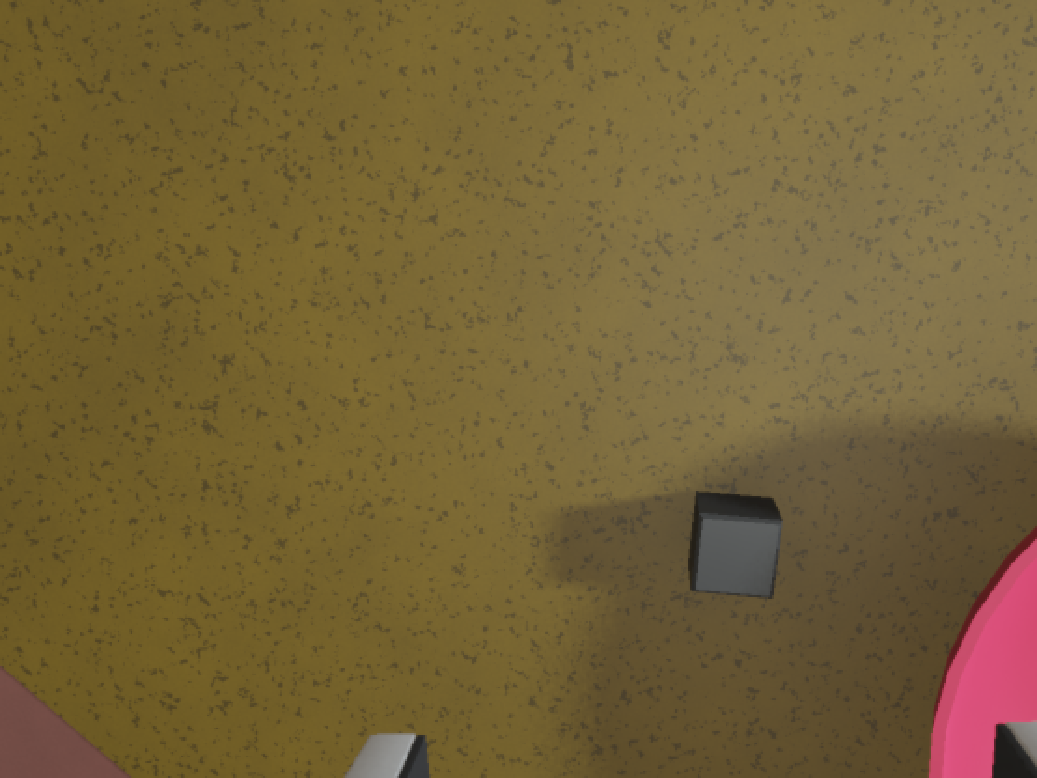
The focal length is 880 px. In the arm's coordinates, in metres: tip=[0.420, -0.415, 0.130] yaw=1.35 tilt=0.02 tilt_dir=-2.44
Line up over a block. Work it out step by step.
Block: pixel (733, 545)
Where the gripper would land: (681, 491)
Gap right in the image ≈ 0.012 m
Gap up in the image ≈ -0.008 m
Image right, in the arm's axes = (cos(yaw), sin(yaw)) = (cos(1.35), sin(1.35)) = (0.219, 0.976)
Image up, in the arm's axes = (-sin(yaw), cos(yaw)) = (-0.976, 0.219)
Move = gap right × image right + gap up × image up = 0.012 × (0.219, 0.976) + (-0.008) × (-0.976, 0.219) = (0.010, 0.010) m
Goal = tip + move = (0.420, -0.415) + (0.010, 0.010) = (0.430, -0.405) m
Distance to move = √(0.010² + 0.010²) = 0.014 m
Lined up to begin with (within 0.02 m)? 0.014 < 0.02, so yes
